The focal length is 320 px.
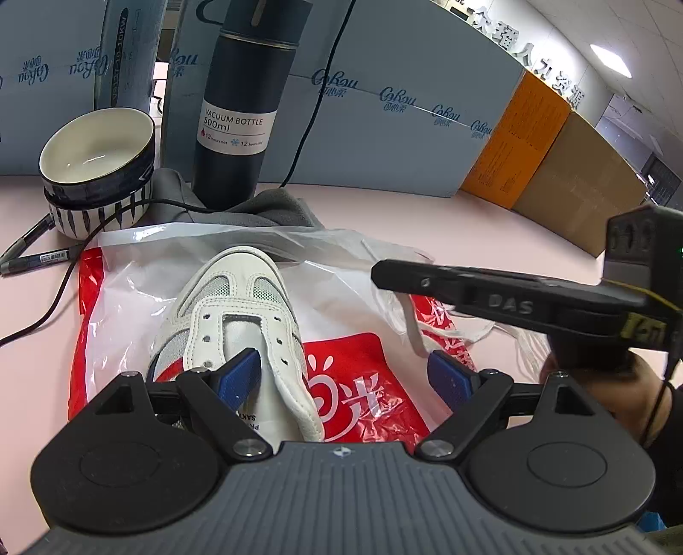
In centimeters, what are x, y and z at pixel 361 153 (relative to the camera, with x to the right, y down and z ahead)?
(2.5, -16.2, 39.3)

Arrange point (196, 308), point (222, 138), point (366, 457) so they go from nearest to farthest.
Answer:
point (366, 457) → point (196, 308) → point (222, 138)

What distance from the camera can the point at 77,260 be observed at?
0.602ft

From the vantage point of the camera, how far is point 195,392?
8.4cm

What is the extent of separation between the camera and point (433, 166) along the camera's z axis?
461mm

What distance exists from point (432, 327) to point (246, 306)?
177 mm

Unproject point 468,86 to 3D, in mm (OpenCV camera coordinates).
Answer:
(177, -268, 363)

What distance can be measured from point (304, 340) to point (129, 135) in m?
0.250

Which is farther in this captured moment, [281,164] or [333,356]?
[281,164]

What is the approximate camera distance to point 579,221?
0.656 m

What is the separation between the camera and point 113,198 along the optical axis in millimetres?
199

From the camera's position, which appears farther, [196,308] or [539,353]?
[539,353]

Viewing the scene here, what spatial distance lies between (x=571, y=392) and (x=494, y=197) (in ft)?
2.091

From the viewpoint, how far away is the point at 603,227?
2.176ft

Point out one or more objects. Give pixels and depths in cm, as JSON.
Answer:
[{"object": "white leather sneaker", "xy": [239, 307], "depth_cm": 17.2}]

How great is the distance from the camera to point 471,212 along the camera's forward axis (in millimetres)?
537

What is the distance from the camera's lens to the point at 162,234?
0.216 meters

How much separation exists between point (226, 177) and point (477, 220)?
432mm
